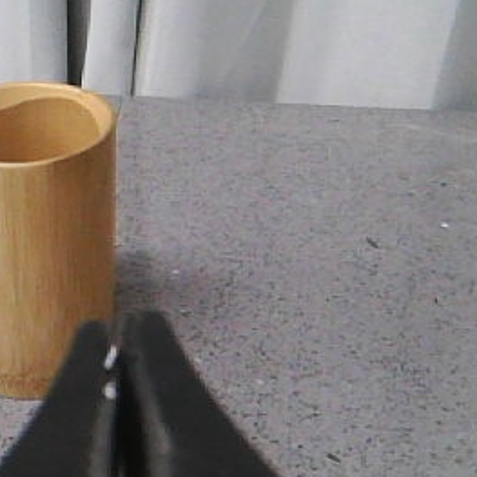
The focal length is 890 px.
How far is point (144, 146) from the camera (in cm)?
64.2
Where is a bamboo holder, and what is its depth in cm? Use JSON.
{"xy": [42, 178], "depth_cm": 36.1}
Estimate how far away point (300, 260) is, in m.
0.524
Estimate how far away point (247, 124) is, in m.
0.674
